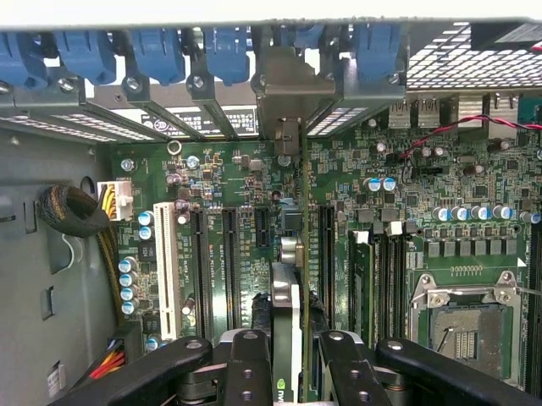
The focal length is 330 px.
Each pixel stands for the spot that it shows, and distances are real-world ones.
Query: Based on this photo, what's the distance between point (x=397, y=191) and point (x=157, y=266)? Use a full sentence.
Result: The actual distance between point (x=397, y=191) and point (x=157, y=266) is close to 16.0 cm.
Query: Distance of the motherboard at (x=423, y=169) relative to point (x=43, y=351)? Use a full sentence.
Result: The segment joining point (x=43, y=351) and the motherboard at (x=423, y=169) has a length of 23.0 cm.
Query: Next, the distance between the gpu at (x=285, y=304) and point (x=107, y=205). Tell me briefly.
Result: Straight-line distance, the gpu at (x=285, y=304) to point (x=107, y=205): 11.8 cm.
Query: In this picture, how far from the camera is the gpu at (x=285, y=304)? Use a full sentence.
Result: Relative to the camera, the gpu at (x=285, y=304) sits at a depth of 13.1 cm.
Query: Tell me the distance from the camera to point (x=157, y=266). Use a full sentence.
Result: The scene depth at point (x=157, y=266) is 20.6 cm.
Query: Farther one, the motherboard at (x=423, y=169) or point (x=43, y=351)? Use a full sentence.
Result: Of the motherboard at (x=423, y=169) and point (x=43, y=351), the one sitting further away is the motherboard at (x=423, y=169).
